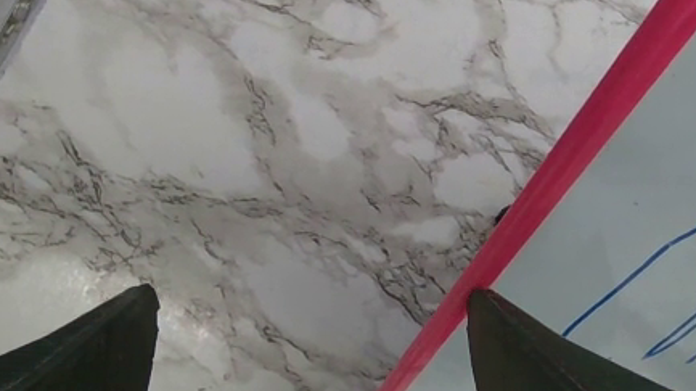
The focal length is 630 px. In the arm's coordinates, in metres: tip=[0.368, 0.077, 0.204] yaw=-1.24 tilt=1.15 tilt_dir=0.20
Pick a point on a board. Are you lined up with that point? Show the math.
Board: pixel (675, 238)
Spot straight below the gripper: (224, 350)
Gap right in the picture ~ 0.078 m
Gap up in the picture ~ 0.014 m
Picture right, in the arm's axes = (cos(yaw), sin(yaw)) = (cos(-1.24), sin(-1.24)) = (0.325, -0.946)
Picture up, in the arm's axes = (-sin(yaw), cos(yaw)) = (0.946, 0.325)
Move = gap right * picture right + gap up * picture up = 0.078 * (0.325, -0.946) + 0.014 * (0.946, 0.325) = (0.039, -0.069) m
Target = tip + move = (0.368, 0.077) + (0.039, -0.069) = (0.407, 0.008) m
Distance to move = sqrt(0.039**2 + (-0.069)**2) = 0.079 m
Lined up (within 0.02 m)? 0.079 >= 0.02, so no
